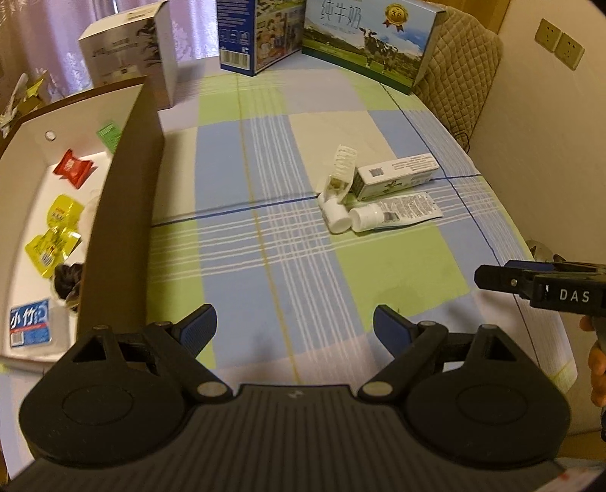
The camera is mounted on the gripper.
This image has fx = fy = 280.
### Point to the brown-walled box, then give the depth in cm.
(121, 211), 21.6 cm

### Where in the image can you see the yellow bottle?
I can't find the yellow bottle in this picture.

### how far apart the table at (264, 273) and the spot at (106, 97)
Tell me briefly.
Around 31.8 cm, point to point.

### Quick one: how much further out is the spot at (481, 85) than the red packet at (74, 168)? Tell me briefly.
Something like 36.2 cm.

